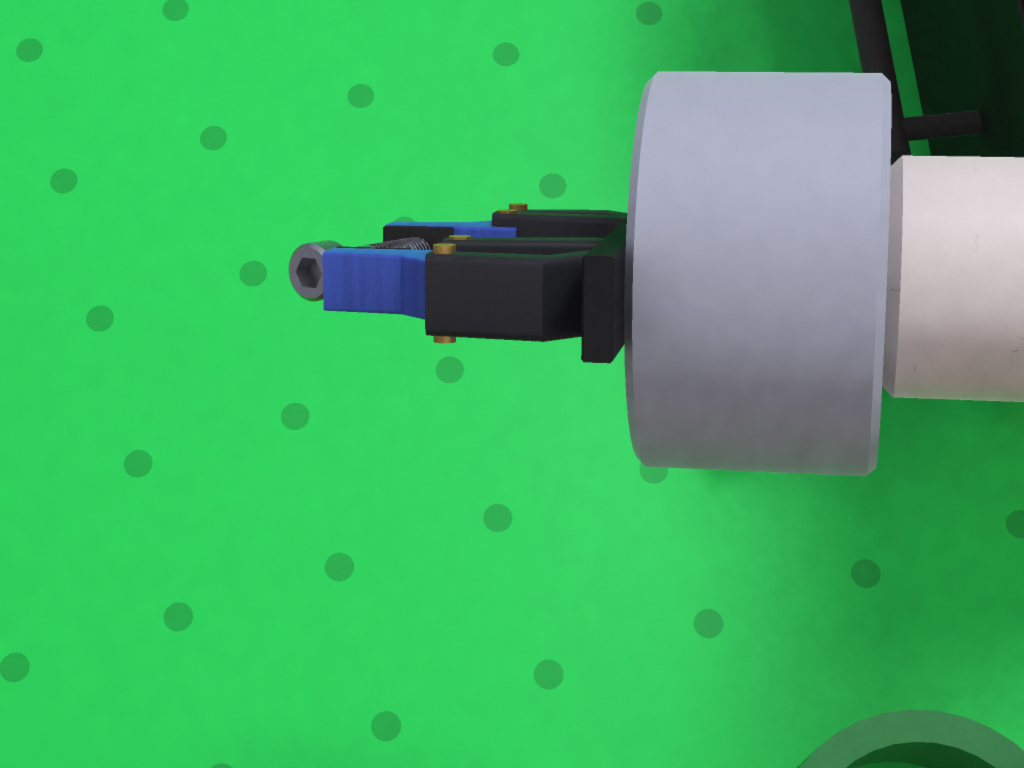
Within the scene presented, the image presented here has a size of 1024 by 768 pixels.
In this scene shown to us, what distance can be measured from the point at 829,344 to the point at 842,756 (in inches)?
10.35

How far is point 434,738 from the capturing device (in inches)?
24.88

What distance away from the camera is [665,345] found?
1.179ft

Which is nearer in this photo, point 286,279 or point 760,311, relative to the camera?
point 760,311

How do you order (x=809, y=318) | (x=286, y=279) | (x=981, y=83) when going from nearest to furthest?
(x=809, y=318) → (x=981, y=83) → (x=286, y=279)

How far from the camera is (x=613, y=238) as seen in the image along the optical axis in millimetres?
370

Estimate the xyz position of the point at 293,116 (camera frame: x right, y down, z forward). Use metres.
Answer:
(-0.083, -0.101, 0.708)

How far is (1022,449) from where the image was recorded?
66.3 centimetres

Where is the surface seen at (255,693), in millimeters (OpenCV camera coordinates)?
(-88, 106, 637)

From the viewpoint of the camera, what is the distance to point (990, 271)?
1.187 ft

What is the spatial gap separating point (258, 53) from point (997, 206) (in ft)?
1.350

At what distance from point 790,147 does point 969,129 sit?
0.942ft

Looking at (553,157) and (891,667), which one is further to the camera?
(553,157)

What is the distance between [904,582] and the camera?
64.8 centimetres

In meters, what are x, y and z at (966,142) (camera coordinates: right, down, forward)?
(0.157, -0.083, 0.644)

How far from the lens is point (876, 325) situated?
351 millimetres

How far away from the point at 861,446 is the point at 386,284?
100 millimetres

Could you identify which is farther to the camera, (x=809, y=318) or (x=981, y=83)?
(x=981, y=83)

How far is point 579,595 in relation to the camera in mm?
647

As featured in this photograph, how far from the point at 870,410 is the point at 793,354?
0.019 metres

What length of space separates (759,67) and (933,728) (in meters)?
0.265

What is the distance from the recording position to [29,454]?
666 millimetres

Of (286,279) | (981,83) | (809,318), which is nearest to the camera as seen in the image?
(809,318)
